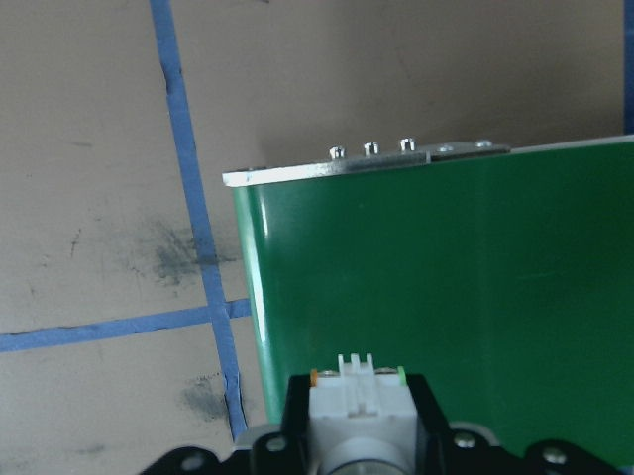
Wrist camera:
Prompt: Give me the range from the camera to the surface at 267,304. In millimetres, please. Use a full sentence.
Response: From the viewpoint of this photo, the surface at 267,304 is 188 mm away.

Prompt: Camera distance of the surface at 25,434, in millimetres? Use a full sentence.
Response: The estimated depth of the surface at 25,434 from the camera is 273 mm.

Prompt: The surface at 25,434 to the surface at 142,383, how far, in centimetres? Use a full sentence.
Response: The vector from the surface at 25,434 to the surface at 142,383 has a length of 7.9 cm.

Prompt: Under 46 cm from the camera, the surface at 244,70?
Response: Yes.

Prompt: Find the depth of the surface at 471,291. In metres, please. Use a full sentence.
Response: In this image, the depth of the surface at 471,291 is roughly 0.192 m.

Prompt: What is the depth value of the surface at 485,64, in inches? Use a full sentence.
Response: The surface at 485,64 appears at a camera distance of 9.5 in.

